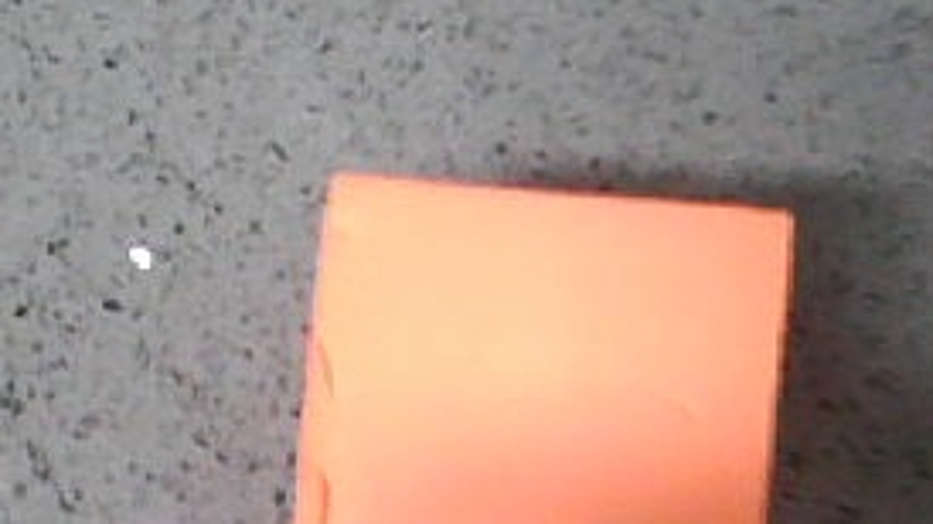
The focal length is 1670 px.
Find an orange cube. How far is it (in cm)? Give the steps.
Pixel: (539, 427)
Edge pixels: (307, 398), (775, 442)
Size in the image = √((775 − 307)² + (442 − 398)²) = 470 px
Actual size ≈ 6.1 cm
Distance = focal length × actual size ÷ size in the image = 1670 × 6.1 ÷ 470 = 21.7 cm
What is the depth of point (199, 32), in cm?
28.9
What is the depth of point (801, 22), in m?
0.28
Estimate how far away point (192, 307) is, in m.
0.28
